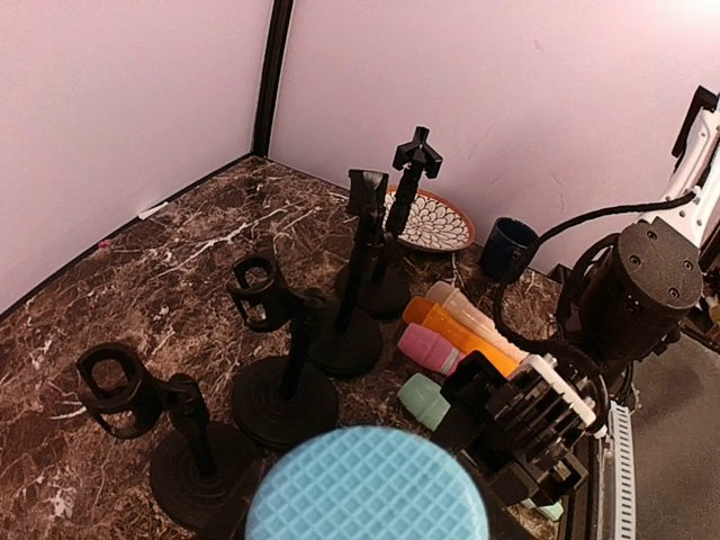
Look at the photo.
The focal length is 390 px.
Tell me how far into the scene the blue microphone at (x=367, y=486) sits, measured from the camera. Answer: 6.2 cm.
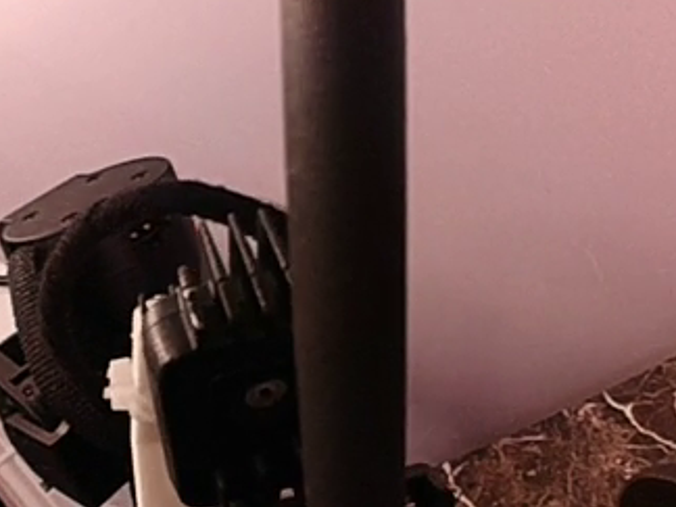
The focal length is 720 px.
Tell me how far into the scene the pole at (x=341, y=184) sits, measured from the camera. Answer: 6.6 cm.
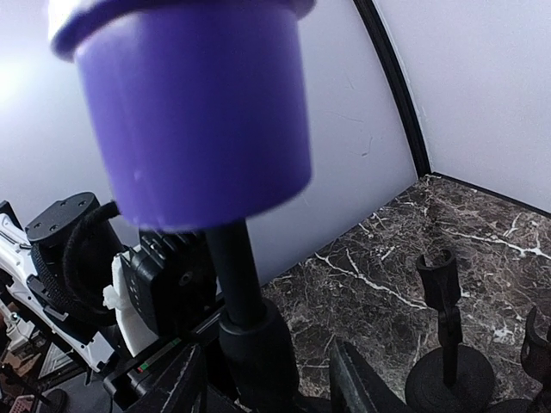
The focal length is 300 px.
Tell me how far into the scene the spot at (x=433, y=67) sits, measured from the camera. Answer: 48.9 cm.
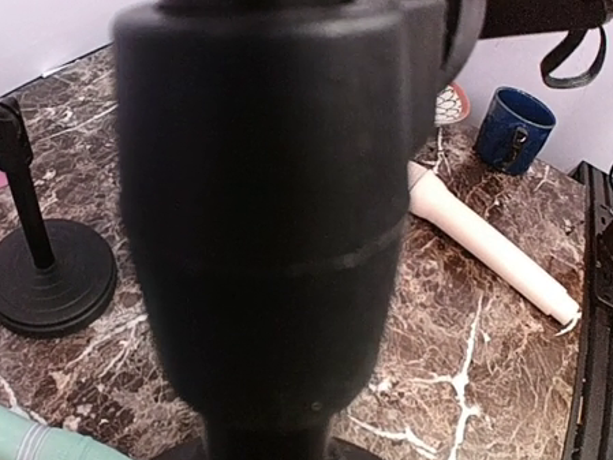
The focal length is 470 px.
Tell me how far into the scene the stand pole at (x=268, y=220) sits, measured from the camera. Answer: 3.3 cm.
